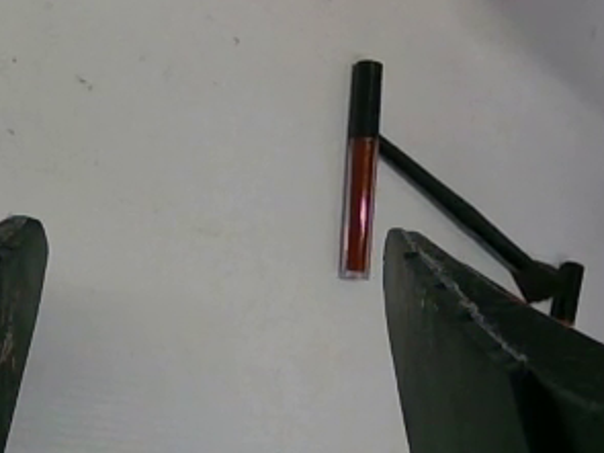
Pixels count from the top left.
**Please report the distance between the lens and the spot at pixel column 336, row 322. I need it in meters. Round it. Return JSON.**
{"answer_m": 0.38}

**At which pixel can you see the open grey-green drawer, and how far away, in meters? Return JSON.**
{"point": null, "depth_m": null}

